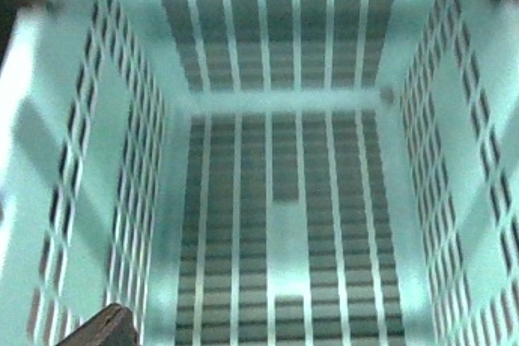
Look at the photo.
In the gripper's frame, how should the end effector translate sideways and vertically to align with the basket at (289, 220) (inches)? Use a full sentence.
The alignment correction needed for the basket at (289, 220) in the tool frame is 1.3 in left and 7.4 in down.

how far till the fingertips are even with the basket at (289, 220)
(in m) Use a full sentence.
The axial distance from the jaws to the basket at (289, 220) is 0.333 m.

